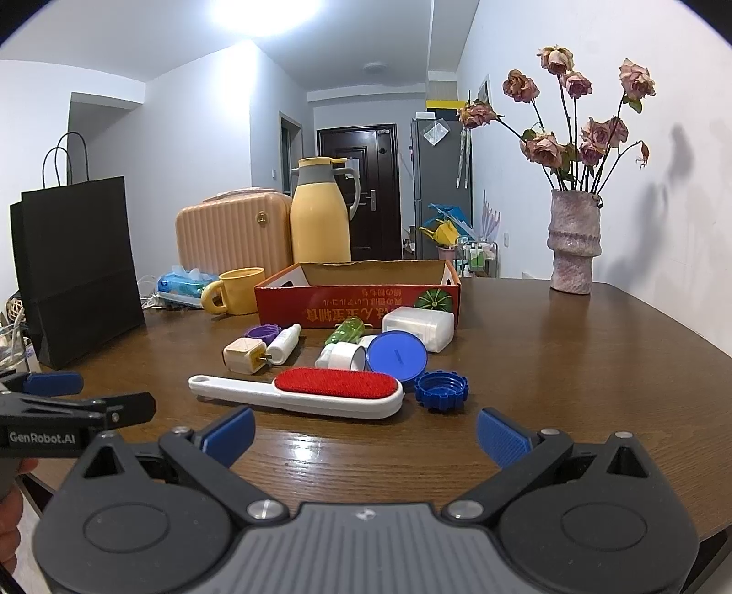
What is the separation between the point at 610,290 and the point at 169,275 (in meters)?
1.093

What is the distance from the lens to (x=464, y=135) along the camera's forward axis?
2.752 metres

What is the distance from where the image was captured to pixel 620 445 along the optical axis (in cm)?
6.9

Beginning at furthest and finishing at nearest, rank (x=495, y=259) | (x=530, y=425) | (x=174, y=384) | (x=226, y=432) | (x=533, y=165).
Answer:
(x=495, y=259) > (x=533, y=165) > (x=174, y=384) > (x=530, y=425) > (x=226, y=432)

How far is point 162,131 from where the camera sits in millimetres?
2575

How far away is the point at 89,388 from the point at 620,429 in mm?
658

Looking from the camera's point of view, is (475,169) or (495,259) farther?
(475,169)

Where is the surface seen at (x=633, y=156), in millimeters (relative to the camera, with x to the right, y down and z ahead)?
(678, -442, 578)

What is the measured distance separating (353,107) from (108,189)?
471.2cm

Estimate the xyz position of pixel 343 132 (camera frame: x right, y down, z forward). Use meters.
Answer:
(-0.346, -2.875, 4.345)

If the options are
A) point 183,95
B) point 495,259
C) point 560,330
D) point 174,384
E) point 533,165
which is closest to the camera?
point 174,384

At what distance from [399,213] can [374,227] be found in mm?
421

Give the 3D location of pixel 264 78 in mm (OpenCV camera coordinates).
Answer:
(-1054, -2580, 2664)

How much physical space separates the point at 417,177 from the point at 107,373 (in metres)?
3.138

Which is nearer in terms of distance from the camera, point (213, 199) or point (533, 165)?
point (213, 199)

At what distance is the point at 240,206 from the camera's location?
2.370ft

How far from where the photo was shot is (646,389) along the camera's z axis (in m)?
0.305

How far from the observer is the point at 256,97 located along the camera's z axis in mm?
2576

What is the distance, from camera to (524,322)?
530 millimetres

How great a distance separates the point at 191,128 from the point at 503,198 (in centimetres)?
287.8

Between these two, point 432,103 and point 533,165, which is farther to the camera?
point 432,103

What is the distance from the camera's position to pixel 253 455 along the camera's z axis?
267 mm

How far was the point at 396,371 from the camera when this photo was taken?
13.98 inches
